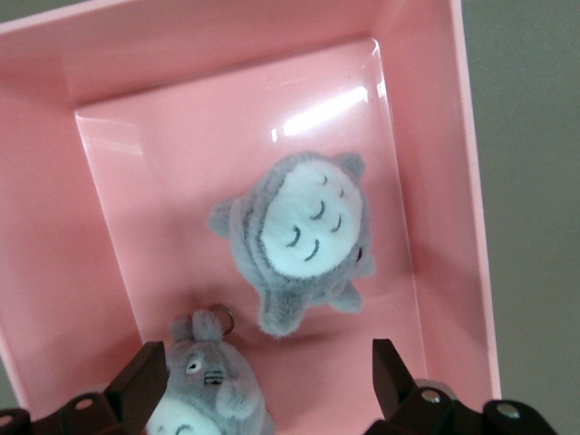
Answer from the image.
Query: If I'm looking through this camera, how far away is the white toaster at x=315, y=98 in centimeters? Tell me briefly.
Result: There isn't a white toaster in this view.
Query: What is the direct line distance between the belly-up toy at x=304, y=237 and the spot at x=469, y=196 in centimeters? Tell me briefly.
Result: They're about 7.9 cm apart.
